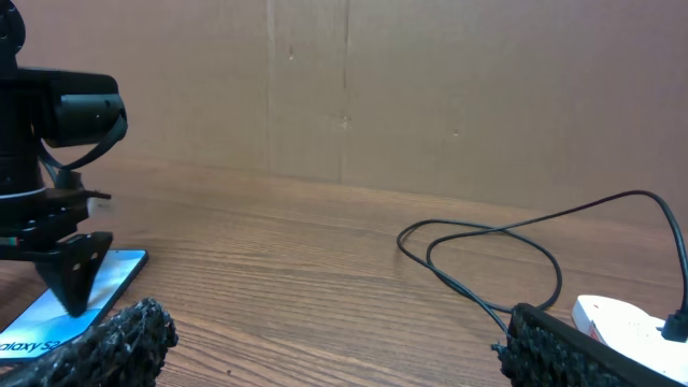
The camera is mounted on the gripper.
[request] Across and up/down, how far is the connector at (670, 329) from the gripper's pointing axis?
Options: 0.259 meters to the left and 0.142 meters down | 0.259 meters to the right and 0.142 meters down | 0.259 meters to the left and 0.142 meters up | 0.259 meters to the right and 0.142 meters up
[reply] 0.259 meters to the right and 0.142 meters down
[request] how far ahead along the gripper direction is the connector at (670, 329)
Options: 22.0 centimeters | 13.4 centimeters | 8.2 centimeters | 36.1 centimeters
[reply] 13.4 centimeters
